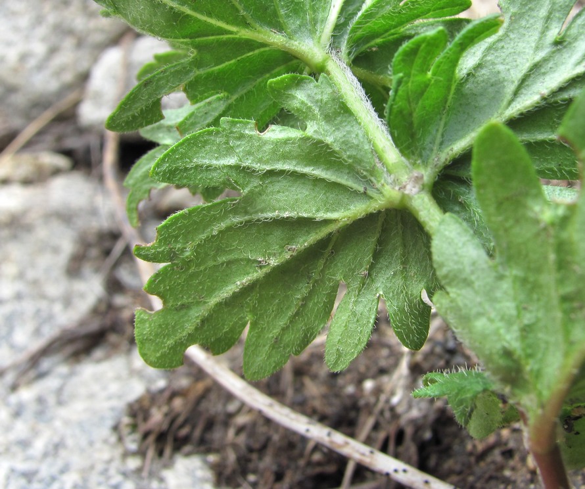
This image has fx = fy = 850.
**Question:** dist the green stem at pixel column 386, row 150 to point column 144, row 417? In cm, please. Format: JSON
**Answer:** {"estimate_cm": 6.1}

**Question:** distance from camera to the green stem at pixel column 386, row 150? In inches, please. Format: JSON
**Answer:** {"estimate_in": 3.1}

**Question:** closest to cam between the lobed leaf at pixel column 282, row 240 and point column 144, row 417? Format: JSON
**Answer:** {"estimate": "lobed leaf at pixel column 282, row 240"}

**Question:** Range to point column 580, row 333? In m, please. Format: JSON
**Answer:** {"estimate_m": 0.064}

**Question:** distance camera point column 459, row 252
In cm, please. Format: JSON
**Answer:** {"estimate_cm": 6.9}

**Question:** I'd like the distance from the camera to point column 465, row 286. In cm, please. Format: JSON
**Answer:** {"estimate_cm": 6.8}

